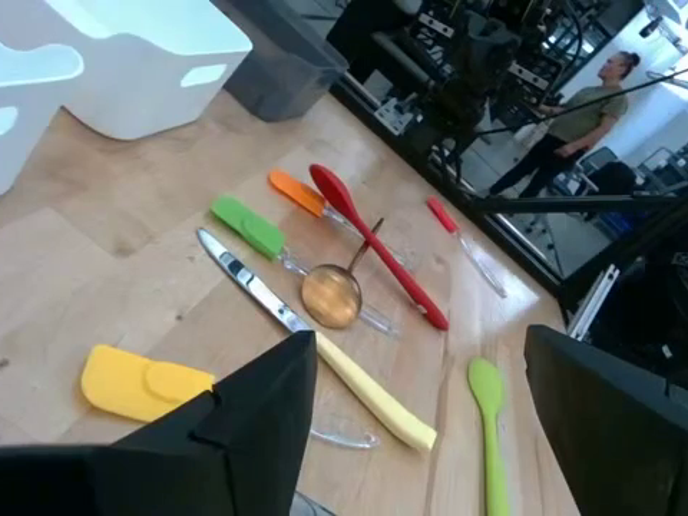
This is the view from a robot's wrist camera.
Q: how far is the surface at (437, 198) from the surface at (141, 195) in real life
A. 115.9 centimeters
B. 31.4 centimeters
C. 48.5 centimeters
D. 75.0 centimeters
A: C. 48.5 centimeters
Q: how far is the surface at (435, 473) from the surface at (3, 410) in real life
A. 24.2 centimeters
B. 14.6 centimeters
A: A. 24.2 centimeters
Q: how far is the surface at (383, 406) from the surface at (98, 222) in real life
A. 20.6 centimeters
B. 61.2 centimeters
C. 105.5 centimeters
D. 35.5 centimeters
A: A. 20.6 centimeters
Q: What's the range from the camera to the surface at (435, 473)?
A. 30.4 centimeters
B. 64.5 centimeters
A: A. 30.4 centimeters
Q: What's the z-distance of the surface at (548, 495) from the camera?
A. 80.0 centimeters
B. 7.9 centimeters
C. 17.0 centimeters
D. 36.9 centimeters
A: D. 36.9 centimeters
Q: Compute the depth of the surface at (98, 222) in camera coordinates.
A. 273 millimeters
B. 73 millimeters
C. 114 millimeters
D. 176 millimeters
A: A. 273 millimeters
